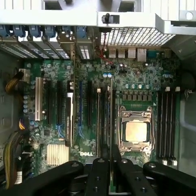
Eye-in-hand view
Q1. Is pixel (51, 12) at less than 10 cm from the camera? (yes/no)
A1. No

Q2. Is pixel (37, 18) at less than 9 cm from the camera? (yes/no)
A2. No

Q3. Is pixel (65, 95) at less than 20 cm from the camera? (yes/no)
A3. No

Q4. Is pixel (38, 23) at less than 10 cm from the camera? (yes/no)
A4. No

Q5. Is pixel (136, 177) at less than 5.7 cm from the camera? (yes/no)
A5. No

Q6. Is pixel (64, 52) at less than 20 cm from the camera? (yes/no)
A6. No

